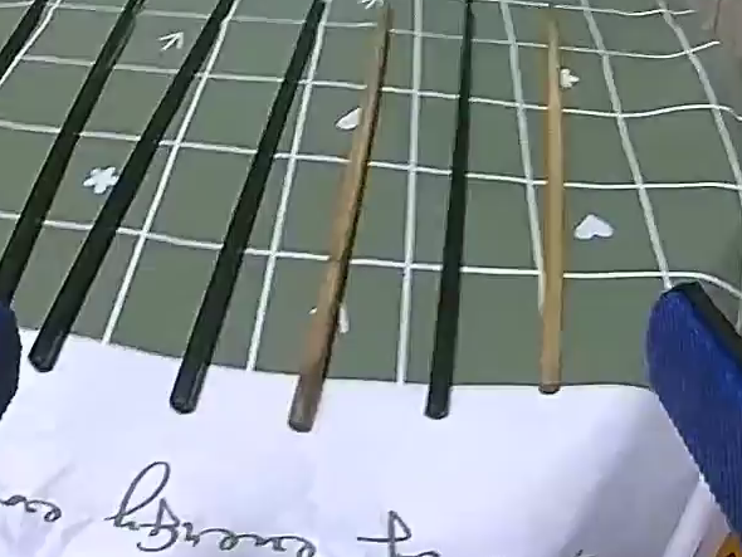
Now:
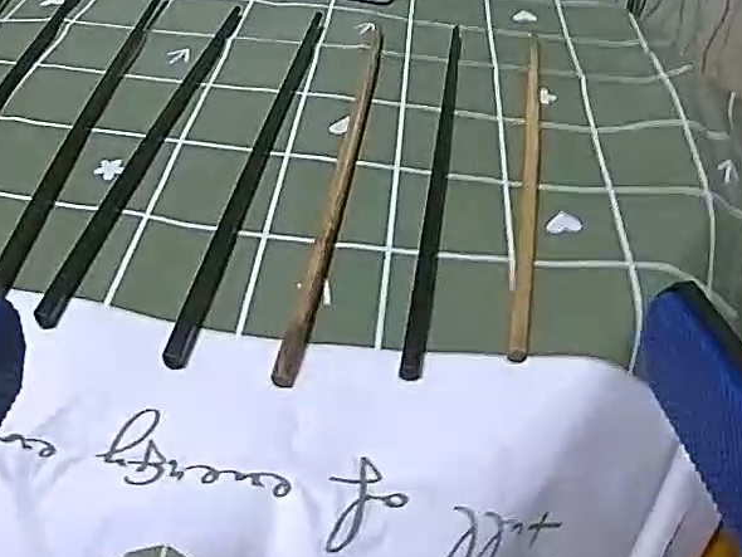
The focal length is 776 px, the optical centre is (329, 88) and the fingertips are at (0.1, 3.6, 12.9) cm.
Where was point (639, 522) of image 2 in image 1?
[663, 543]
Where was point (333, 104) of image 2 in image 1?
[341, 95]
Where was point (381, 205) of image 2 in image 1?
[398, 213]
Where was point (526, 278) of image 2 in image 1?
[556, 294]
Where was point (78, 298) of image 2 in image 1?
[75, 335]
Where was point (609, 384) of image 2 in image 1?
[644, 412]
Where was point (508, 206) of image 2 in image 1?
[534, 210]
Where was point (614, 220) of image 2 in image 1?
[646, 222]
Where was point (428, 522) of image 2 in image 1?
out of view
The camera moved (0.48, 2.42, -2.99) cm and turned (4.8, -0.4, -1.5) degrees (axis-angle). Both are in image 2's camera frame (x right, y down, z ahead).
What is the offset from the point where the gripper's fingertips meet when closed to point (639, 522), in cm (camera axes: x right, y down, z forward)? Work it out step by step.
In image 1: (663, 543)
Lens distortion: too large to triangulate
Depth ~ 25.5 cm
Right of the camera ~ 12.3 cm
Down from the camera ~ 17.3 cm
From the fingertips = (right, down, depth) - fingertips = (12.3, 17.3, 25.5) - (0.1, 3.6, 12.9) = (12.2, 13.7, 12.6) cm
Would closing now pinch that exact spot? no
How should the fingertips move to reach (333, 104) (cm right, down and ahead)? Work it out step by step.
In image 1: (341, 95)
Lens distortion: small
Corrected for the turn = (341, 95) rotated by (-4.8, 0.4, 1.5) degrees = (345, 161)
Parallax in y = 161 - 104 = 57 px
Pixels from centre = 161 - 88 = 73 px
Depth = (focal length * move down - pixels from centre * move ahead) / parallax = (776 * 2.42 - 73 * (-2.99)) / 57 = (1877.92 - (-218.27)) / 57 = 2096.19 / 57 = 36.8 cm
Right of the camera = (x - centre x) * depth / focal length = (333 - 329) * 36.8 / 776 = 0.2 cm
Down from the camera = (y - centre y) * depth / focal length = (104 - 88) * 36.8 / 776 = 0.8 cm
From the fingertips = (right, down, depth) - fingertips = (0.2, 0.8, 36.8) - (0.1, 3.6, 12.9) = (0.1, -2.8, 23.9) cm
Would closing now pinch that exact spot? no
